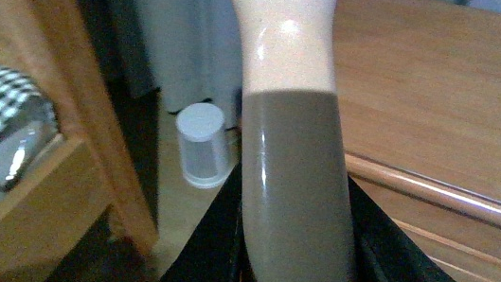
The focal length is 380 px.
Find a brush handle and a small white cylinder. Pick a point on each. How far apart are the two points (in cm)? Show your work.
Brush handle: at (283, 50), depth ≈ 8.7 cm
Small white cylinder: at (205, 143), depth ≈ 62.9 cm
Gap in the image plane ≈ 13.0 cm
Depth gap = 62.9 − 8.7 = 54.2 cm
Distance = √(gap in the image plane² + depth gap²) = √(13.0² + 54.2²) = 55.7 cm
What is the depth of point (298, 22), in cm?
9.0
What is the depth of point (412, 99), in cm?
45.6
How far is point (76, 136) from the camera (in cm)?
44.7
